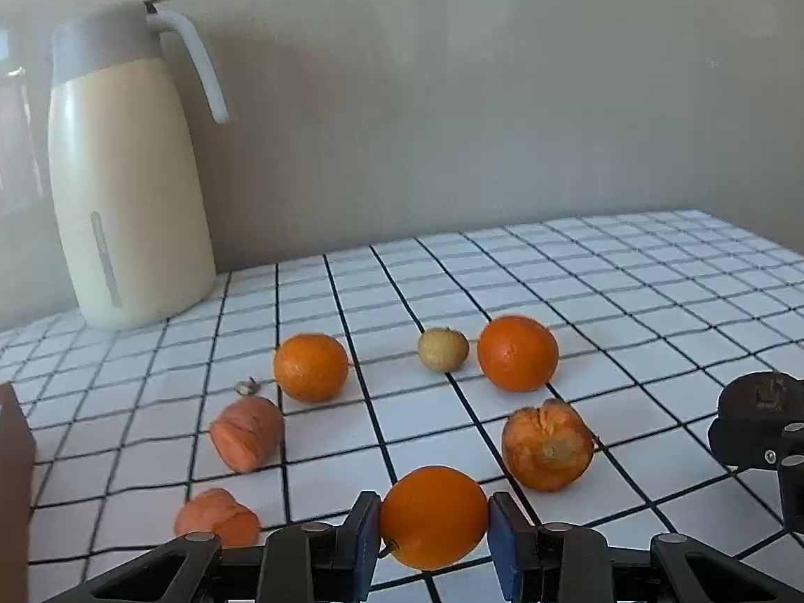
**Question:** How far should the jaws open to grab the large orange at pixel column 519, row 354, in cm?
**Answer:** 4.1

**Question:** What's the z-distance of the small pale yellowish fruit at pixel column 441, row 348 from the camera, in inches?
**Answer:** 11.3

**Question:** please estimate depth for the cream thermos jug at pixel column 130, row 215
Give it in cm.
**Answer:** 34.0

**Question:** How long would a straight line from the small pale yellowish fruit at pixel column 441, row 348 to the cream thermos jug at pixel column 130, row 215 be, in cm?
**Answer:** 26.7

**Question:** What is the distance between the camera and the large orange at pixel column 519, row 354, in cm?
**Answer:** 25.7

